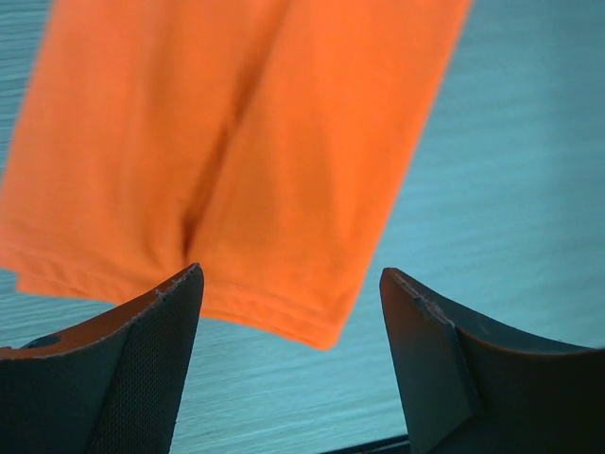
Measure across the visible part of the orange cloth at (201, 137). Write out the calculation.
Real size ≈ 22.5 cm
Edge pixels: (24, 103), (402, 176)
Apparent size = √((402 − 24)² + (176 − 103)²) = 385 px
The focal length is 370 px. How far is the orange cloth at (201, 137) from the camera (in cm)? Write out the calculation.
Distance = focal length × real size / apparent size = 370 × 22.5 / 385 = 21.6 cm
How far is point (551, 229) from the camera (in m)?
0.268
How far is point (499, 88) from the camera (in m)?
0.242
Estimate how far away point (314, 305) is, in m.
0.247
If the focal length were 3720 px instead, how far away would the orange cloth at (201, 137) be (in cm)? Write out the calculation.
Distance = focal length × real size / apparent size = 3720 × 22.5 / 385 = 217.4 cm
